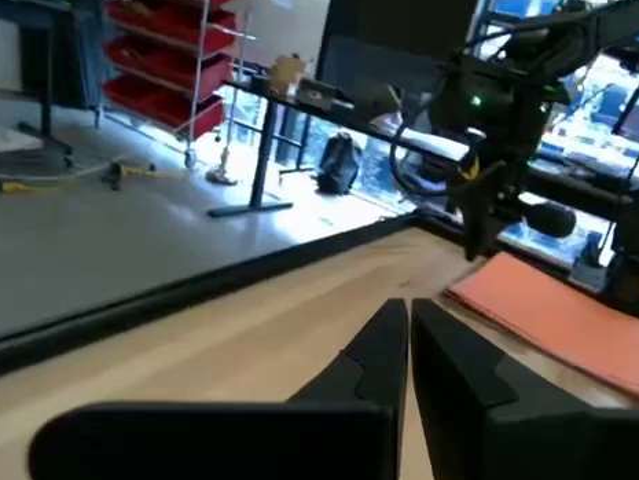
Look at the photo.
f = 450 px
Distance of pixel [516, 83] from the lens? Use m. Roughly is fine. 0.43 m
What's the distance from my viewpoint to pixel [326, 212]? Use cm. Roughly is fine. 330 cm
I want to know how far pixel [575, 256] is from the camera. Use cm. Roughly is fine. 77 cm
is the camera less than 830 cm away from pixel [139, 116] yes
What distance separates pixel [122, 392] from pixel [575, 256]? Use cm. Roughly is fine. 76 cm
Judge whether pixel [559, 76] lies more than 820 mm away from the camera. no
